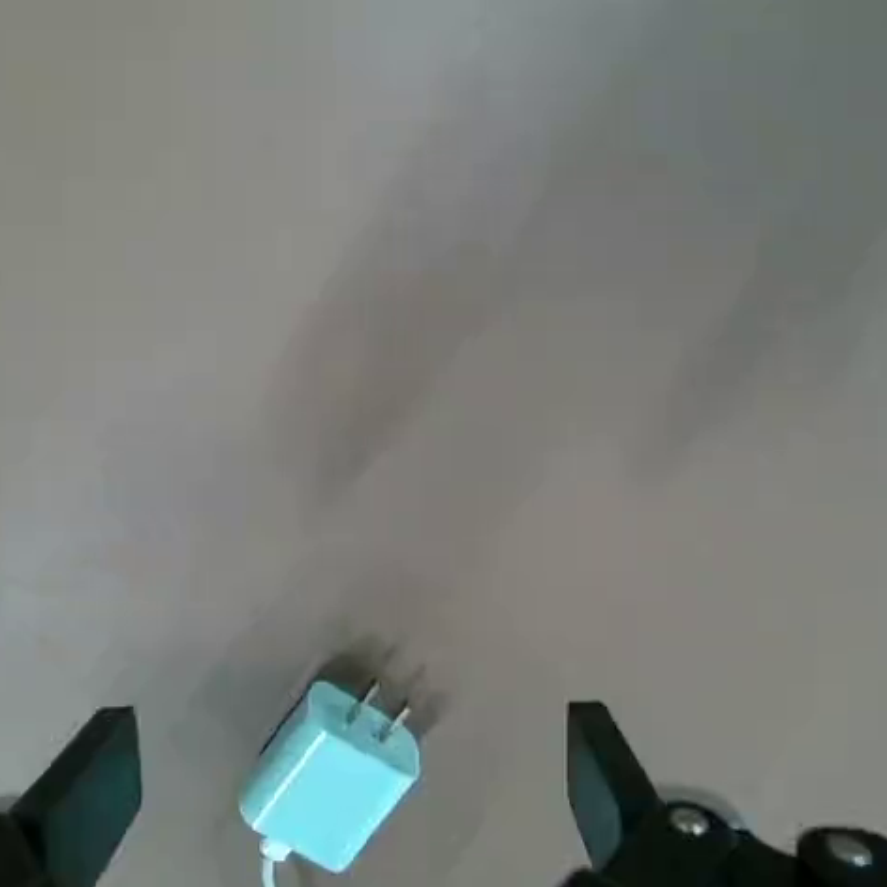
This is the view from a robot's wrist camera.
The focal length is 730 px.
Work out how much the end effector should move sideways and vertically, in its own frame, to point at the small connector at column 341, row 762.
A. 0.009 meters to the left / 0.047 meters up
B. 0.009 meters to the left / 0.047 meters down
B
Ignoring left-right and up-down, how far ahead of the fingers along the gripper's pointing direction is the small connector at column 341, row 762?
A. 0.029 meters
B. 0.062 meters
B
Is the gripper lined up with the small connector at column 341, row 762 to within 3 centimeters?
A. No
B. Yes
A
